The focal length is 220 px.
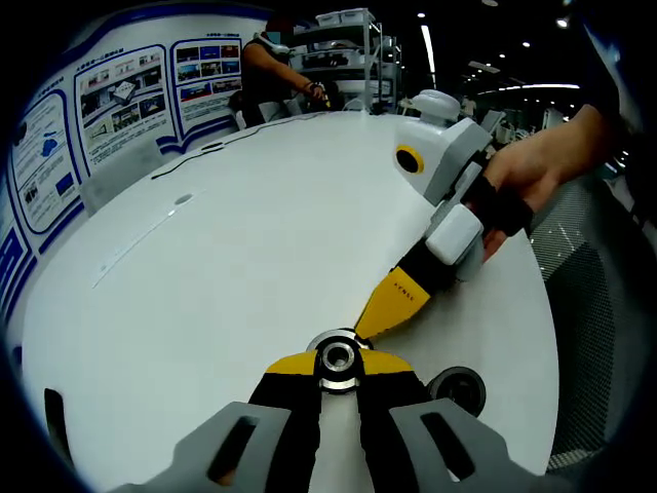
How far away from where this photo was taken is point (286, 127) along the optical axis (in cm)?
86.9

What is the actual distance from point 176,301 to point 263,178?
0.289m

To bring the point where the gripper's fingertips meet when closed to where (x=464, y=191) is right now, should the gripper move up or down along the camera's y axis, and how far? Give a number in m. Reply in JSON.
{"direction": "up", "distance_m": 0.095}

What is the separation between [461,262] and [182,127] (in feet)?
7.991

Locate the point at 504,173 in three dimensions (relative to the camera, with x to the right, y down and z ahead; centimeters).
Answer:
(11.9, -5.5, 11.0)

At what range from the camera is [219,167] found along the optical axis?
1.593ft

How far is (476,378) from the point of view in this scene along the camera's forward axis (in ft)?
0.326

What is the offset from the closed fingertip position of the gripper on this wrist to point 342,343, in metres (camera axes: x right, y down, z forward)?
(0.002, -0.003, 0.009)

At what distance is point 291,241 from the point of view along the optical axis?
0.239 metres

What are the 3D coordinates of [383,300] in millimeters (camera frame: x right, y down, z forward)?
(29, 28, 123)

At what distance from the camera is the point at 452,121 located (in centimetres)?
13.1

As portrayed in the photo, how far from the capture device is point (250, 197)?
0.329 meters

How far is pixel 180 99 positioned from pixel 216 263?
89.77 inches

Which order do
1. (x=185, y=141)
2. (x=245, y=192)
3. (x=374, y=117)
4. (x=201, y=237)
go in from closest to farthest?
1. (x=201, y=237)
2. (x=245, y=192)
3. (x=374, y=117)
4. (x=185, y=141)

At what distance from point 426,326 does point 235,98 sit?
284.9 centimetres

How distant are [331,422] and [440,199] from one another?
18.8cm

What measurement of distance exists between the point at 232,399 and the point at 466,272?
0.580ft

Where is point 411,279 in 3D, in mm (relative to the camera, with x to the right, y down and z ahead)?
(44, 16, 118)

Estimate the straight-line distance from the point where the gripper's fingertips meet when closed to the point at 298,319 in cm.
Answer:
5.9

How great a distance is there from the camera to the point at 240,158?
0.521 meters

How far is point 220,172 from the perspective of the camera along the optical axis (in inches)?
17.97

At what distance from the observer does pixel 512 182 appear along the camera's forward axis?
11.3 centimetres

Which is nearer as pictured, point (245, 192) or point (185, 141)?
point (245, 192)

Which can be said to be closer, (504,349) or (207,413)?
(207,413)

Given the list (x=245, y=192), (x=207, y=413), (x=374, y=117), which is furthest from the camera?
(x=374, y=117)

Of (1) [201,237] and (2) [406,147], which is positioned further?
(1) [201,237]

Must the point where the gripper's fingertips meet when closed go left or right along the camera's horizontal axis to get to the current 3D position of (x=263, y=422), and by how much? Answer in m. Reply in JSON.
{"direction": "left", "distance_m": 0.025}
